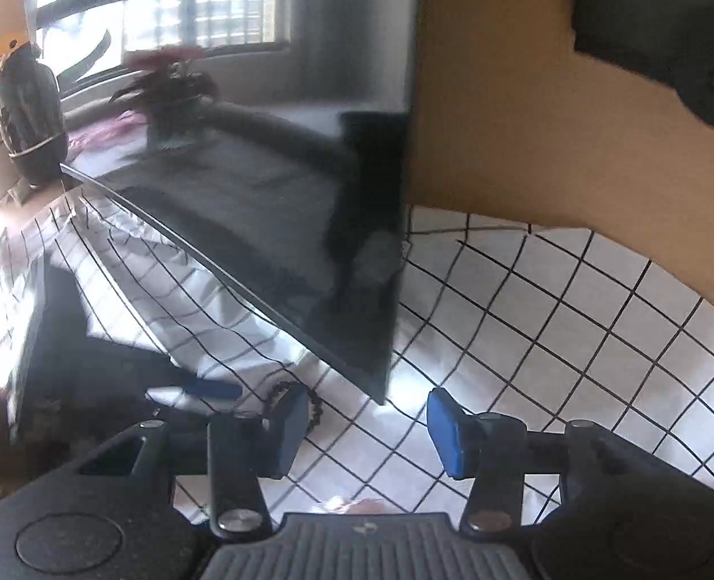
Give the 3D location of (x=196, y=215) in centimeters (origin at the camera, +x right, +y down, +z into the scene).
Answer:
(-14.2, -6.6, 35.0)

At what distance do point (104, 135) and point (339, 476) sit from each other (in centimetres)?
45.4

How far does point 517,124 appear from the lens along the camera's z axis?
24.8 cm

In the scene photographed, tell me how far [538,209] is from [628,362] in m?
0.13

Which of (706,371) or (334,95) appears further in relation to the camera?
(706,371)

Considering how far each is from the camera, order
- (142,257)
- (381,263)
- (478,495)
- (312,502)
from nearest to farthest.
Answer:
(478,495) → (381,263) → (312,502) → (142,257)

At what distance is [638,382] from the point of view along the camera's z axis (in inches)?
10.25

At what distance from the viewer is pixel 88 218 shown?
1.934ft

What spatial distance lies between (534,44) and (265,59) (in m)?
0.15

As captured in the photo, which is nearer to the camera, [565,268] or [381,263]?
[381,263]

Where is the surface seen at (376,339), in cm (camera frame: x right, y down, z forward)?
(1.1, 3.0, 25.3)

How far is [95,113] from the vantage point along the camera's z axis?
1.341ft

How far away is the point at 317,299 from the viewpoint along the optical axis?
0.907 ft

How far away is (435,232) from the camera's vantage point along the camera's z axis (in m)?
0.35

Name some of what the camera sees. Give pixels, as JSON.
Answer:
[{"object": "tie", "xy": [314, 406]}]

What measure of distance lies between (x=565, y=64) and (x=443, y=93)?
92mm

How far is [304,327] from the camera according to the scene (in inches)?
12.31

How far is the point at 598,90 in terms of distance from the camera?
0.20 meters
